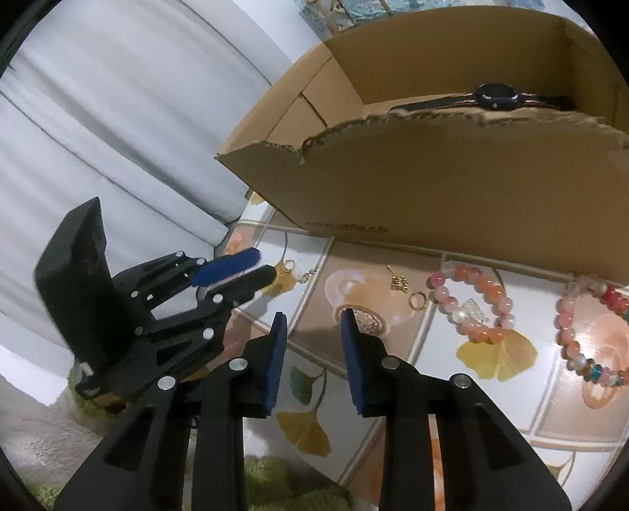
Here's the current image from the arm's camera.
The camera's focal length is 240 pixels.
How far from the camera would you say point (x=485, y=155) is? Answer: ~6.2 cm
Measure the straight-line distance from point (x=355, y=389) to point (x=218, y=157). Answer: ~15.6 cm
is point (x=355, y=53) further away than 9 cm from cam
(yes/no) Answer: yes
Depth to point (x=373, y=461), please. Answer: ~10.7 cm
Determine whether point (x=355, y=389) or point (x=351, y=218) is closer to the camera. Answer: point (x=355, y=389)
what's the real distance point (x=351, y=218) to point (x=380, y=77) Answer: ~21.0 cm
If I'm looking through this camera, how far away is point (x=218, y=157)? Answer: ~14.5 cm
